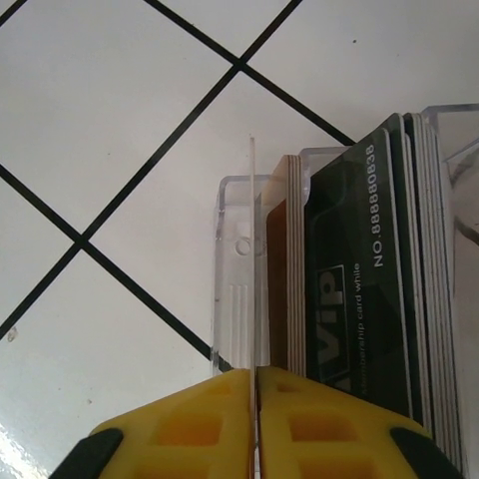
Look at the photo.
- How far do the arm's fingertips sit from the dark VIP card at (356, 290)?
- Approximately 3 centimeters.
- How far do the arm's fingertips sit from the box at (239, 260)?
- Approximately 7 centimeters.
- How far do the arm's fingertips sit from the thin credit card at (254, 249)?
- Approximately 7 centimeters.
